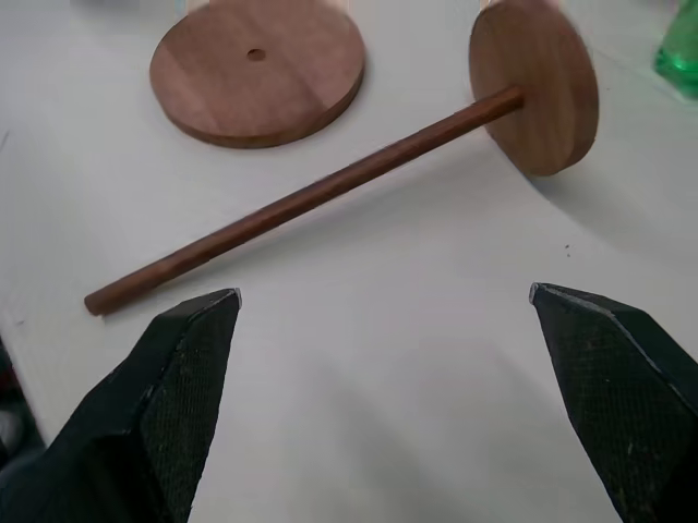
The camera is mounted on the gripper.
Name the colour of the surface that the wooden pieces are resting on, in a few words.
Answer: White or very light grey
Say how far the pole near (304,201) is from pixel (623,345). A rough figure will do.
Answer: 16 cm
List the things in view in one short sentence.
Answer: There is a wooden disc with a hole, a wooden rod with a disc on one end, part of a green object, and two dark gripper fingers on a white surface.
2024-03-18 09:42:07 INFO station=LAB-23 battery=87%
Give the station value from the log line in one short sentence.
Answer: The station value is LAB-23.
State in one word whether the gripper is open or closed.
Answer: Open
